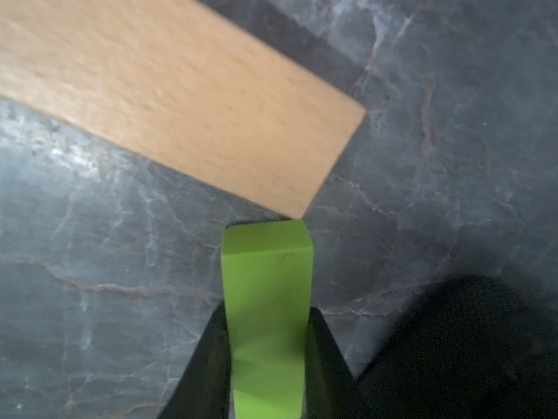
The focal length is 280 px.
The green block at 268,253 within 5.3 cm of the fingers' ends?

yes

